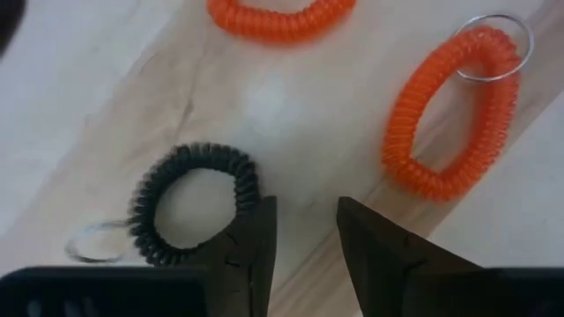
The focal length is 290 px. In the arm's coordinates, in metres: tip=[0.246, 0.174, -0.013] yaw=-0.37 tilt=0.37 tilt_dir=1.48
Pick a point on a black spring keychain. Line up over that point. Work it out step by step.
Black spring keychain: pixel (196, 204)
Spot straight below the gripper: (310, 211)
Offset right in the picture ~ -0.045 m
Offset up in the picture ~ 0.003 m
Picture right, in the arm's axes = (cos(yaw), sin(yaw)) = (cos(-0.37), sin(-0.37)) = (0.932, -0.362)
Picture up, in the arm's axes = (-sin(yaw), cos(yaw)) = (0.362, 0.932)
Move = offset right * picture right + offset up * picture up = -0.045 * (0.932, -0.362) + 0.003 * (0.362, 0.932) = (-0.041, 0.019) m
New position = tip + move = (0.246, 0.174) + (-0.041, 0.019) = (0.205, 0.193) m
Distance to move = sqrt((-0.041)**2 + 0.019**2) = 0.045 m
Already lined up (within 0.02 m)? 0.045 >= 0.02, so no
